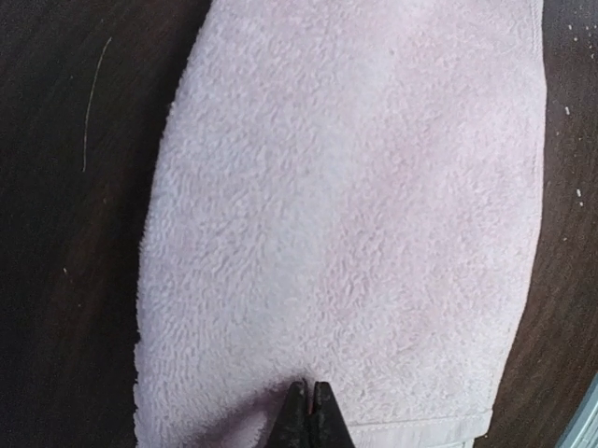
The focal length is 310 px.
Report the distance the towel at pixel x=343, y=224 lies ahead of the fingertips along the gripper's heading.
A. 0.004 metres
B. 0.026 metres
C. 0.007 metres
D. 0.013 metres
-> B
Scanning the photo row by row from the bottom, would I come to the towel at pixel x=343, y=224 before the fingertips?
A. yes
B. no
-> B
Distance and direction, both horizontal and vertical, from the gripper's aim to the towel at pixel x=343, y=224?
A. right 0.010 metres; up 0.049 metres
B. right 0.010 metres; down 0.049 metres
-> A
